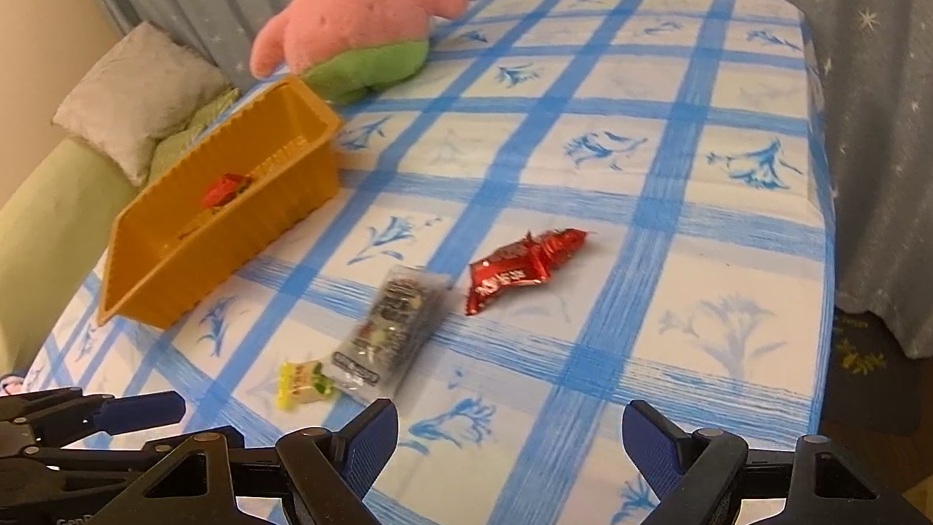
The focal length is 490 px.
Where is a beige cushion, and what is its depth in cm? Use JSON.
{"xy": [146, 87], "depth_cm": 97.7}
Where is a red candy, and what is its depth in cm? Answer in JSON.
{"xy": [528, 260], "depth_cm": 27.4}
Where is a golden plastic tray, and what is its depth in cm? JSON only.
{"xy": [160, 266], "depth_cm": 30.6}
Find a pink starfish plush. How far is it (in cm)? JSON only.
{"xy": [351, 29], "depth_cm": 41.9}
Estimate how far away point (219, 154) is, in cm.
45.5
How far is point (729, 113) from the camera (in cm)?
32.5
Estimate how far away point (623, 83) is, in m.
0.39
